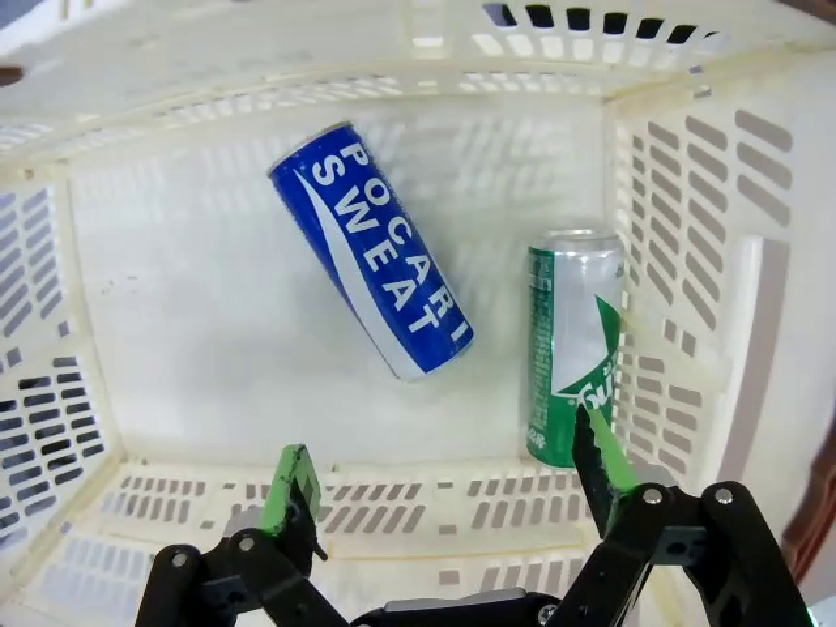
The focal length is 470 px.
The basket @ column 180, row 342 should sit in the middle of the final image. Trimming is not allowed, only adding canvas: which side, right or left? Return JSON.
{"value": "left"}
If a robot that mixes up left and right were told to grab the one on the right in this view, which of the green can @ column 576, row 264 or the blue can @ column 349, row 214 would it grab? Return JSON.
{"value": "the blue can"}
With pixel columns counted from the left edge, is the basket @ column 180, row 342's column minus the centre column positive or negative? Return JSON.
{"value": "negative"}
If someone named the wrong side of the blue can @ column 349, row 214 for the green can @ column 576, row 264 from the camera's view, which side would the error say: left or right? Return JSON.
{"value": "left"}
